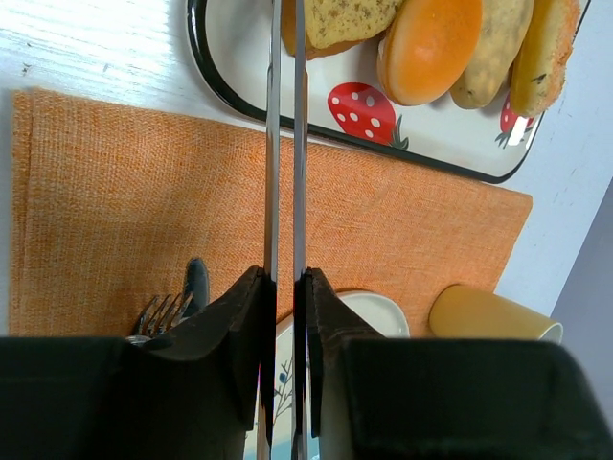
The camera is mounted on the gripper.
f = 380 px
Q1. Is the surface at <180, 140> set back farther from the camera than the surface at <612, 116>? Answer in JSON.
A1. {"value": false}

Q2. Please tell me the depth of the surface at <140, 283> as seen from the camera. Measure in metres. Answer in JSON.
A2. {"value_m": 0.201}

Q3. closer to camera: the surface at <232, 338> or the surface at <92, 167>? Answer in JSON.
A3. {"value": "surface at <232, 338>"}

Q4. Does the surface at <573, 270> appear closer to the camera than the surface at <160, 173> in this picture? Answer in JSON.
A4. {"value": false}

